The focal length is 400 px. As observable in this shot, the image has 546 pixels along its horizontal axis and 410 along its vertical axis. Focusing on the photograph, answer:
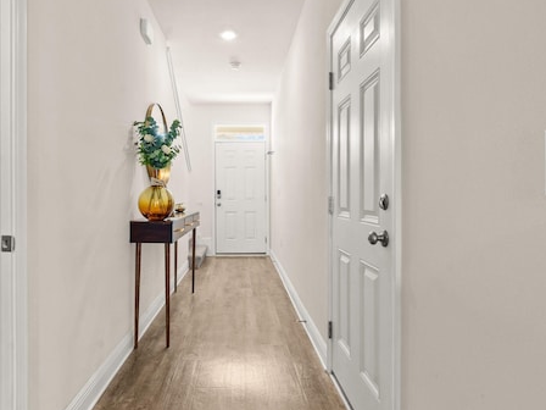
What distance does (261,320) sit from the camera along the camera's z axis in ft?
10.8

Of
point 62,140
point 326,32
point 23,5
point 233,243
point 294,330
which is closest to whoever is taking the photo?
point 23,5

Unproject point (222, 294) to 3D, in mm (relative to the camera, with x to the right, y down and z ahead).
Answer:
(-531, 924, 4102)

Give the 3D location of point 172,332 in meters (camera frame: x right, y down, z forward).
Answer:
(-0.76, 0.95, 2.96)

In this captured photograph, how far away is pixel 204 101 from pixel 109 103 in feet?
15.0

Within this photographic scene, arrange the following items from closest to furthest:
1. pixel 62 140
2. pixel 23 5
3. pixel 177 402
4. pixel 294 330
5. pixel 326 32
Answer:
pixel 23 5
pixel 62 140
pixel 177 402
pixel 326 32
pixel 294 330

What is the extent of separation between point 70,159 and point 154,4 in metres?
2.14

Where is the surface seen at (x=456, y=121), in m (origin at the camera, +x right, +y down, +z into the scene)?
(0.45, -0.21, 1.02)

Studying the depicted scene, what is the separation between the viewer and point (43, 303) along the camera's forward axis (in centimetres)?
150

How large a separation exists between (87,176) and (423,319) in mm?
1630

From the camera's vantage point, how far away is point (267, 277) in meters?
5.04

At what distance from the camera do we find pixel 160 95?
148 inches

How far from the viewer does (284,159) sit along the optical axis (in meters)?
4.83

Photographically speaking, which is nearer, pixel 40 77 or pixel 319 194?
pixel 40 77

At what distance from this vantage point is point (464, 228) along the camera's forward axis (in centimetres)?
99

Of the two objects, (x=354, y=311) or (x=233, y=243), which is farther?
(x=233, y=243)

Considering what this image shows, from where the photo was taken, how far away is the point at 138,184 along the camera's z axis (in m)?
2.96

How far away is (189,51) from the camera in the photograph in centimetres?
435

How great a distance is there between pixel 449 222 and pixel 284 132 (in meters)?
3.95

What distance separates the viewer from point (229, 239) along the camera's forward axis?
6.79m

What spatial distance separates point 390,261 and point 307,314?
182 centimetres

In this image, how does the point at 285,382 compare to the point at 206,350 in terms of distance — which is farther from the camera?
the point at 206,350

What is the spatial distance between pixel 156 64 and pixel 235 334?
248 centimetres
